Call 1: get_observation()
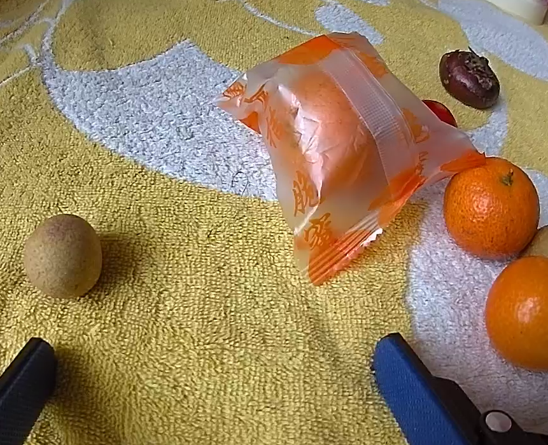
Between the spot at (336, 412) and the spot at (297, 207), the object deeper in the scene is the spot at (297, 207).
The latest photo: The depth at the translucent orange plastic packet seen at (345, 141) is 12cm.
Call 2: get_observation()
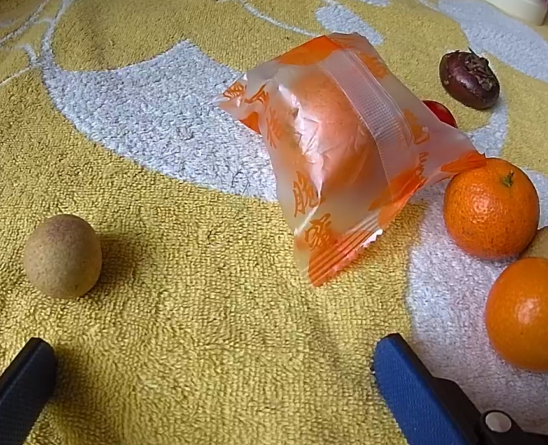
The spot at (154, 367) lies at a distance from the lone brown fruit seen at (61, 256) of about 4cm.
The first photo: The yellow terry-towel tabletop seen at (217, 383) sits 10cm from the camera.
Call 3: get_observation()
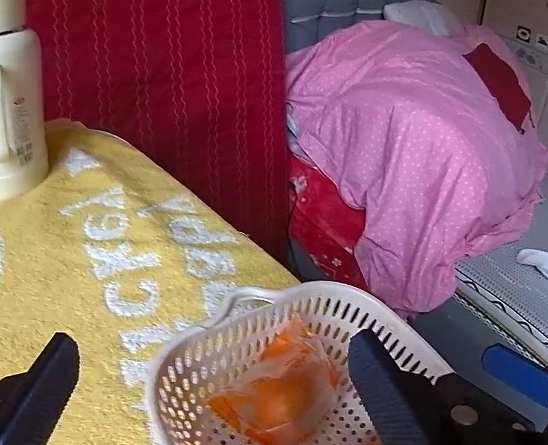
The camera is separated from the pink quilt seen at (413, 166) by 104cm.
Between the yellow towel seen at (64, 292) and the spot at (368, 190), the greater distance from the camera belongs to the spot at (368, 190).
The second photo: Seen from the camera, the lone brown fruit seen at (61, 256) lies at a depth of 10cm.
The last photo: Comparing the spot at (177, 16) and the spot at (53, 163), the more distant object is the spot at (177, 16).
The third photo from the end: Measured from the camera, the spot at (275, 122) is 14cm away.
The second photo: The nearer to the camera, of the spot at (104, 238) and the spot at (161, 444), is the spot at (161, 444).
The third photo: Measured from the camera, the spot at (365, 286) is 117cm away.
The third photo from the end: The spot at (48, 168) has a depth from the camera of 15cm.
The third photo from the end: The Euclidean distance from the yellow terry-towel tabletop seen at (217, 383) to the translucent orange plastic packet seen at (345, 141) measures 8cm.
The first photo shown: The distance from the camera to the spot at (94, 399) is 10cm.
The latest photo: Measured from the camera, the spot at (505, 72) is 164cm away.
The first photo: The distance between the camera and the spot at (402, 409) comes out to 9cm.
